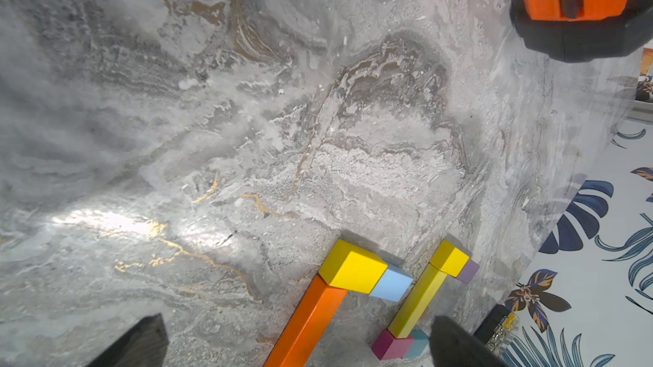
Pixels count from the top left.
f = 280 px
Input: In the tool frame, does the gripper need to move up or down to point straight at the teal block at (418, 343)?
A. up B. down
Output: B. down
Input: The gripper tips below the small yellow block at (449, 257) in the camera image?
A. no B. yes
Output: B. yes
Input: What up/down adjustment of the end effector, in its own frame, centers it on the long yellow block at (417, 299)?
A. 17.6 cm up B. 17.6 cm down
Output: B. 17.6 cm down
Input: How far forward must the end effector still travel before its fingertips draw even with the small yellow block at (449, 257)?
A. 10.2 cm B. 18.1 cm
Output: B. 18.1 cm
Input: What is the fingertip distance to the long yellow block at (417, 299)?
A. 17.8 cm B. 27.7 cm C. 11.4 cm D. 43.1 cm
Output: B. 27.7 cm
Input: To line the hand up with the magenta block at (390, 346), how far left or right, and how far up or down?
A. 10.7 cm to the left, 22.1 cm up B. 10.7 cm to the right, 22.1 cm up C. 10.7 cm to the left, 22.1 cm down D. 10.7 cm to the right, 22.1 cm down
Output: D. 10.7 cm to the right, 22.1 cm down
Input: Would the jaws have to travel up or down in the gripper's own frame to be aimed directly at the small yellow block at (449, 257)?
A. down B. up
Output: A. down
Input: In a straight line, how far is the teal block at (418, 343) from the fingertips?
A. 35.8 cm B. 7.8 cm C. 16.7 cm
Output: A. 35.8 cm
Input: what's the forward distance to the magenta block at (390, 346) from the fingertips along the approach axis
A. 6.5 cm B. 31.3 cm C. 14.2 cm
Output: C. 14.2 cm
